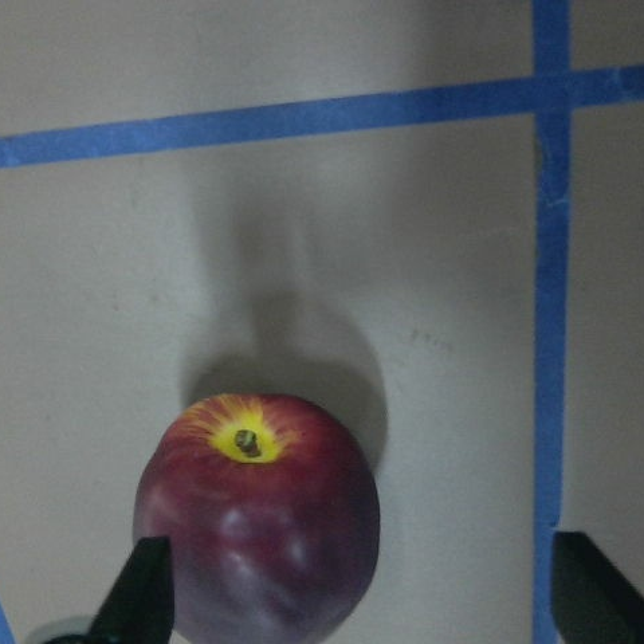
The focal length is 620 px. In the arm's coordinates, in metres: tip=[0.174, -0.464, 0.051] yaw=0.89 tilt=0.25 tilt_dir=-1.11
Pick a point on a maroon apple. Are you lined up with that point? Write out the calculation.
Maroon apple: at (255, 517)
Going straight down, the gripper lands at: (361, 470)
Gap right in the image ≈ -0.028 m
Gap up in the image ≈ -0.001 m
Image right, in the arm's axes = (cos(yaw), sin(yaw)) = (cos(0.89), sin(0.89)) = (0.629, 0.777)
Image up, in the arm's axes = (-sin(yaw), cos(yaw)) = (-0.777, 0.629)
Move = gap right × image right + gap up × image up = -0.028 × (0.629, 0.777) + (-0.001) × (-0.777, 0.629) = (-0.017, -0.022) m
Goal = tip + move = (0.174, -0.464) + (-0.017, -0.022) = (0.157, -0.486) m
Distance to move = √((-0.017)² + (-0.022)²) = 0.028 m
Lined up (within 0.02 m)? 0.028 ≥ 0.02, so no
